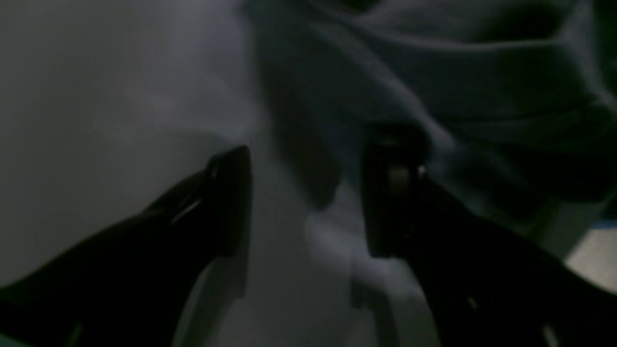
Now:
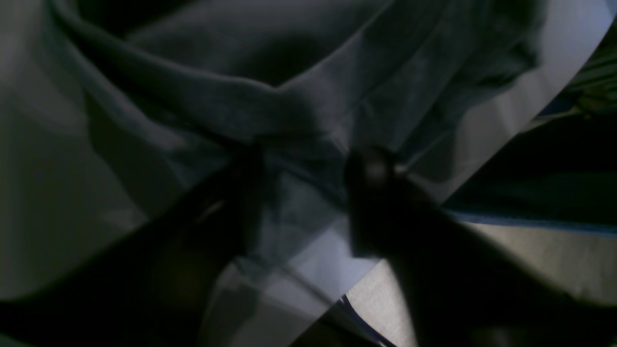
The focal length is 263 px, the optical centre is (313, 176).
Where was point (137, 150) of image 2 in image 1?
[325, 161]
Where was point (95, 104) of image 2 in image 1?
[289, 117]
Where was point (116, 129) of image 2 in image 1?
[307, 141]
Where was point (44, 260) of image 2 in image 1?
[244, 274]
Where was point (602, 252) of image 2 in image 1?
out of view
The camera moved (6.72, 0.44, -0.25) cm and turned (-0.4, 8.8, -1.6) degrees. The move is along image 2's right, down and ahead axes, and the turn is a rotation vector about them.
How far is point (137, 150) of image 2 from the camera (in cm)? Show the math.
Same point in image 1: (325, 161)
Lens distortion: small
Corrected for the turn = (325, 161) rotated by (0.4, -8.8, 1.6) degrees = (285, 159)
Parallax in x = 285 - 137 = 148 px
Pixels from centre = 285 - 313 = -28 px
Depth = (focal length * move right - pixels from centre * move ahead) / parallax = (263 * 6.72 - (-28) * (-0.25)) / 148 = (1767.36 - 7) / 148 = 1760.36 / 148 = 11.9 cm
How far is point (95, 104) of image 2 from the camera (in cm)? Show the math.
Same point in image 1: (289, 117)
Lens distortion: small
Corrected for the turn = (289, 117) rotated by (0.4, -8.8, 1.6) degrees = (249, 112)
Parallax in x = 249 - 95 = 154 px
Pixels from centre = 249 - 313 = -64 px
Depth = (focal length * move right - pixels from centre * move ahead) / parallax = (263 * 6.72 - (-64) * (-0.25)) / 154 = (1767.36 - 16) / 154 = 1751.36 / 154 = 11.4 cm
